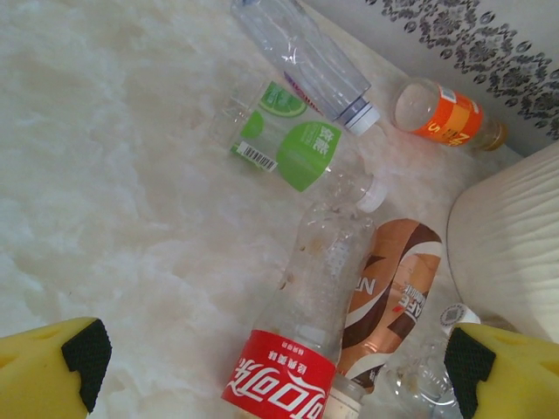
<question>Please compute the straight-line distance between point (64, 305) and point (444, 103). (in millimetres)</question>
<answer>383 mm.</answer>
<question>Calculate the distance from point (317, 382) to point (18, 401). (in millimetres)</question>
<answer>172 mm.</answer>
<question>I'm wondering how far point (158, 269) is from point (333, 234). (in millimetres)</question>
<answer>130 mm.</answer>
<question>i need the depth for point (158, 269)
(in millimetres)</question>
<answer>246 mm.</answer>
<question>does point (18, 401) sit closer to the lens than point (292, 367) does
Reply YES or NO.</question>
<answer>YES.</answer>
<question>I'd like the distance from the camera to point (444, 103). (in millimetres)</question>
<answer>357 mm.</answer>
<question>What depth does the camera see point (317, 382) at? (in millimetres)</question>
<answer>203 mm.</answer>
